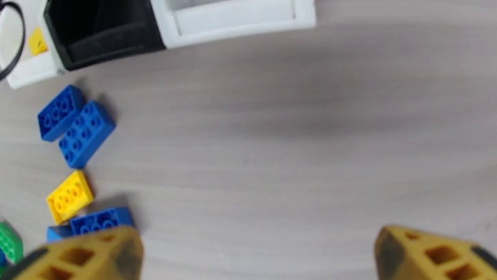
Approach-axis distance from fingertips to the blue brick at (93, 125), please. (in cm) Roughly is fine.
14 cm from the fingertips.

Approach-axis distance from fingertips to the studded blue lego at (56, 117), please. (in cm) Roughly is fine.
15 cm from the fingertips.

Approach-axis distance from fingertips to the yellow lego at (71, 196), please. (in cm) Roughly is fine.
10 cm from the fingertips.

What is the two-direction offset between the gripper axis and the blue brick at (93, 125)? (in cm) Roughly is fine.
In the gripper's frame, pointing the fingers straight at the blue brick at (93, 125) calls for a shift of 15 cm to the left and 4 cm down.

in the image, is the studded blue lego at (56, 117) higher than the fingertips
Yes.

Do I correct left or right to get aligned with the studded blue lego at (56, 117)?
Left, that's it.

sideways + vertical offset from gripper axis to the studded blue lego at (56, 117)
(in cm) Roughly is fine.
Go 21 cm to the left and 4 cm down.

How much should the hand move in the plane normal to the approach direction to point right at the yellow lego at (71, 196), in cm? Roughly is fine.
The alignment correction needed for the yellow lego at (71, 196) in the gripper's own frame is 19 cm to the left and 10 cm down.

